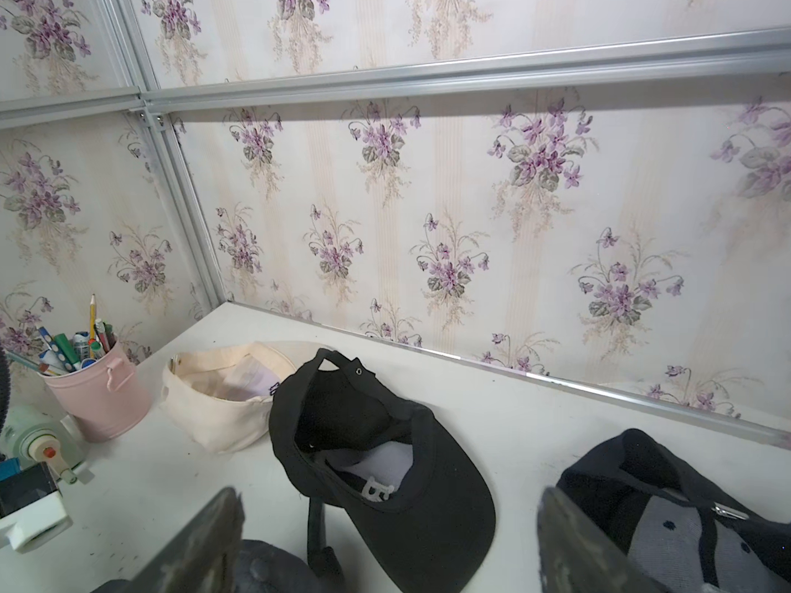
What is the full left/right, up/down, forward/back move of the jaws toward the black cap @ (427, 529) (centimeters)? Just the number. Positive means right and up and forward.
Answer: (4.3, -26.4, 16.8)
